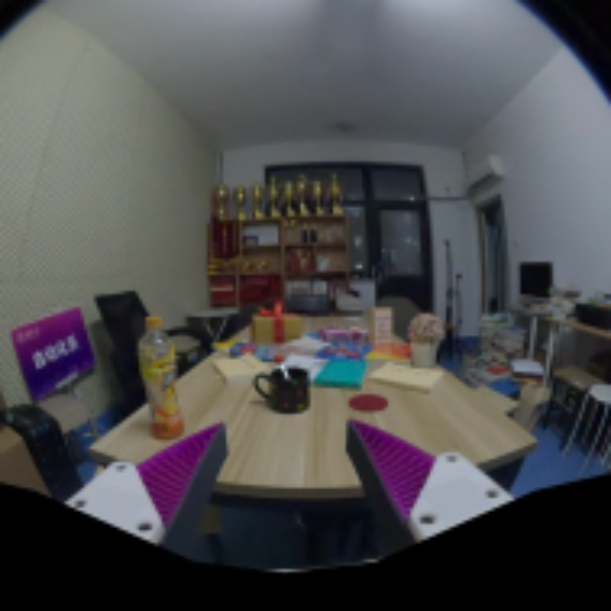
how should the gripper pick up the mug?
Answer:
Keep it upright and grip it gently around the body or by the handle, in case there's something in it.
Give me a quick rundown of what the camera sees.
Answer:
It's an office-like room with a light wooden table in front, holding a drink bottle, a mug, papers and a few other small items. Behind it is a shelf unit with a row of gold trophies on top, and a cluttered desk with a monitor is off to the right. Two gripper fingers with purple ridged pads show at the bottom.
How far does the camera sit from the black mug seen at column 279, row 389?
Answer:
56.9 centimetres
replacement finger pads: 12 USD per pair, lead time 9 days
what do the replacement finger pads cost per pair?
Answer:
They cost 12 USD per pair.
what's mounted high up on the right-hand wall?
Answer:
a white air conditioner
